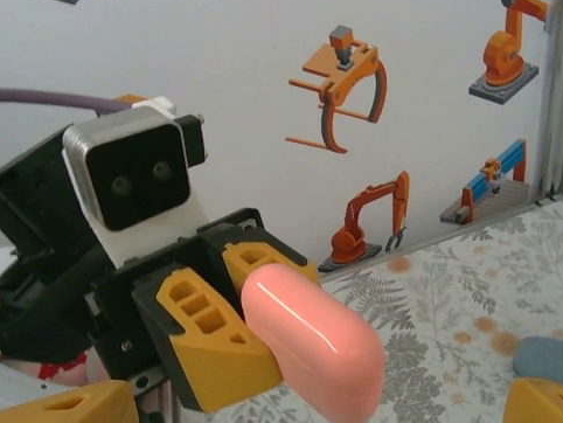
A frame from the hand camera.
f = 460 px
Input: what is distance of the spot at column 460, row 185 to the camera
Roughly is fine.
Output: 818mm.
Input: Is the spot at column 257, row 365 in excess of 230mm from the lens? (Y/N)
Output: N.
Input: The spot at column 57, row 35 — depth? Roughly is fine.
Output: 572mm.
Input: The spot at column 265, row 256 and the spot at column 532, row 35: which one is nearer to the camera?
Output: The spot at column 265, row 256.
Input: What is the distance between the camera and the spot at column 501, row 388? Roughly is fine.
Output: 516mm.
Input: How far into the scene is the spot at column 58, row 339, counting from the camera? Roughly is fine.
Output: 281mm.
